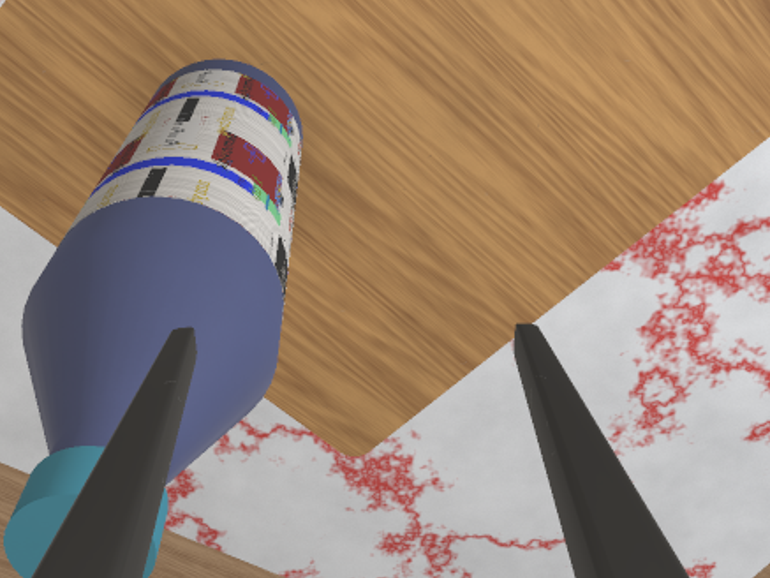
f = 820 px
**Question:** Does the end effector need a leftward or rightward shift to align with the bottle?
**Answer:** Left

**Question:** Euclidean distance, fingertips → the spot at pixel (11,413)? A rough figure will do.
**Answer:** 15 inches

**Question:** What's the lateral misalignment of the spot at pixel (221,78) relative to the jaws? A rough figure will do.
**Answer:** 2 inches left

